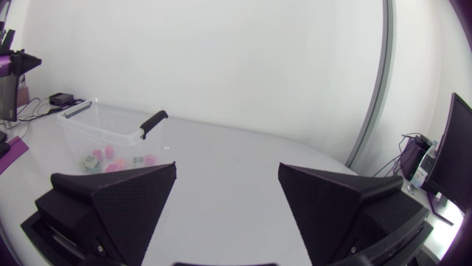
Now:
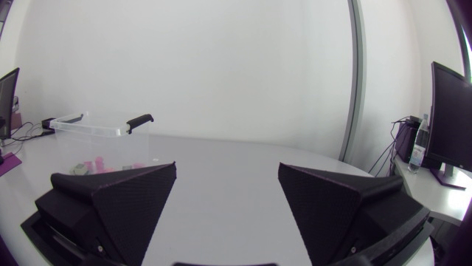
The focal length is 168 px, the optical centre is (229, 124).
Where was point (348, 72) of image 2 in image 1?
[370, 75]
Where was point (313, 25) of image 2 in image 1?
[342, 21]
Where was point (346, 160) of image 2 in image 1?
[352, 167]
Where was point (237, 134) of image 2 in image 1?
[251, 123]
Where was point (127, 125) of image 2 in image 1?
[141, 131]
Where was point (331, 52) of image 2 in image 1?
[357, 53]
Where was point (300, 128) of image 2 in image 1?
[314, 124]
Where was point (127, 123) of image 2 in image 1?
[141, 127]
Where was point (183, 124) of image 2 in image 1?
[196, 108]
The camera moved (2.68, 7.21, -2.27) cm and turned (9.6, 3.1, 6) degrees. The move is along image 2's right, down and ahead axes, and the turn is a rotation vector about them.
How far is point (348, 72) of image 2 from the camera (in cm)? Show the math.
In image 1: (370, 75)
Lens distortion: too large to triangulate
Estimated depth ≈ 75.5 cm
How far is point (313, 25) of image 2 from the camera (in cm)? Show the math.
In image 1: (342, 21)
Lens distortion: too large to triangulate
Estimated depth ≈ 69.8 cm
